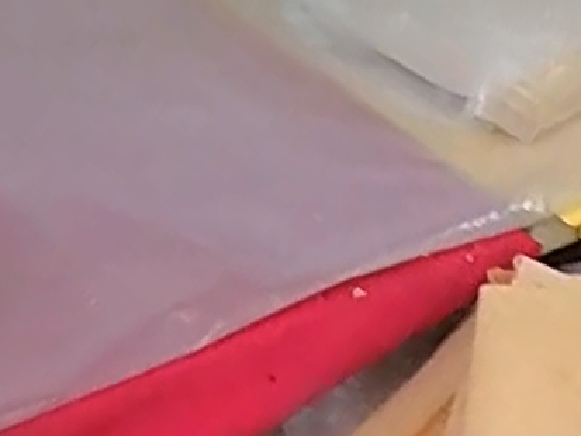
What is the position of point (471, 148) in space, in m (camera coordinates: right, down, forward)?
(0.170, -0.066, 1.007)

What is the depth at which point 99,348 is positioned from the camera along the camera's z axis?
727mm

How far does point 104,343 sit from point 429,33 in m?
0.501

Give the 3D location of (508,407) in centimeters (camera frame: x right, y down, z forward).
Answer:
(14.2, 12.4, 70.2)

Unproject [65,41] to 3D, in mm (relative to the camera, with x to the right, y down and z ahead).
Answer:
(-224, -176, 1056)

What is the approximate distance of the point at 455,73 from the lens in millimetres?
1037

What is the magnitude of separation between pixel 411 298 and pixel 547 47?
326mm

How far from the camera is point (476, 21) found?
3.450 feet

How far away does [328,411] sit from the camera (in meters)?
0.850

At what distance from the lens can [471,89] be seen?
3.361 ft

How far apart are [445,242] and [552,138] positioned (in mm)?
234

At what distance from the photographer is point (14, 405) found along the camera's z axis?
0.682m

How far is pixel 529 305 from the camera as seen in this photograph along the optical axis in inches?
29.97

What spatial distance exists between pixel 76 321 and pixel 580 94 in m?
0.563

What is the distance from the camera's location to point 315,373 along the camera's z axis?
0.788m

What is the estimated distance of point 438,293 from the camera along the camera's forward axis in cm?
85.7
